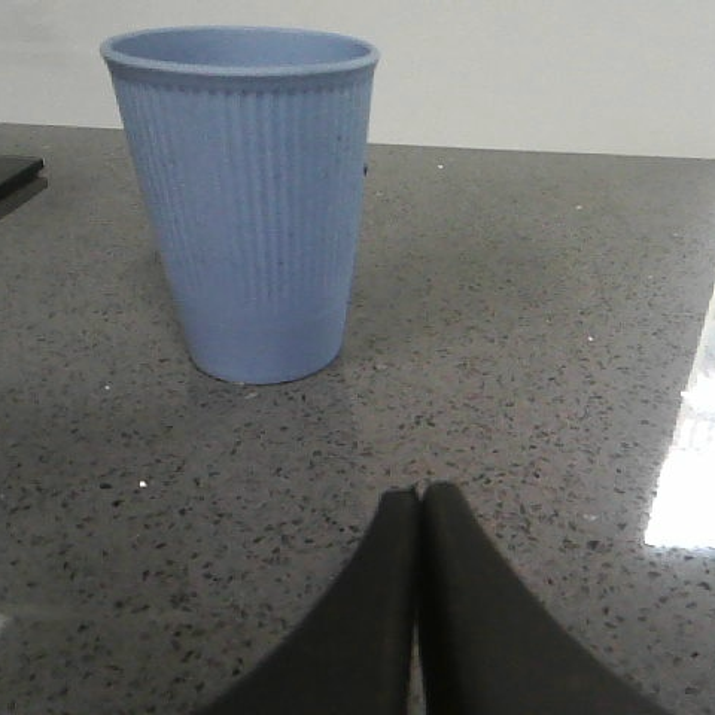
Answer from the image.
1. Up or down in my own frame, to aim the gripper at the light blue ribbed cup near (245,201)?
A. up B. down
A
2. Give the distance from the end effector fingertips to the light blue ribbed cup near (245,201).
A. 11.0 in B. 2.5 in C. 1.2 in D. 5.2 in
D
